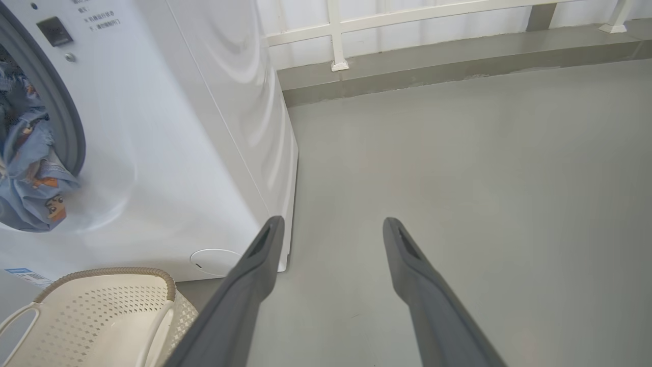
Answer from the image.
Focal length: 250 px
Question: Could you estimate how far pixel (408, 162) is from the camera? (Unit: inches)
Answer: 26.2 in

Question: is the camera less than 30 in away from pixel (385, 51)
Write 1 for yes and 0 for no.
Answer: 0

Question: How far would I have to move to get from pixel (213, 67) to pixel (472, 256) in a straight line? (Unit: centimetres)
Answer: 51.1 cm

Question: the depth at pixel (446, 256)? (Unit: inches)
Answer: 18.3 in

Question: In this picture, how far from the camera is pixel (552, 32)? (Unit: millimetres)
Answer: 976 mm

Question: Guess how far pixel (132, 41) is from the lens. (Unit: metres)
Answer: 0.200 m

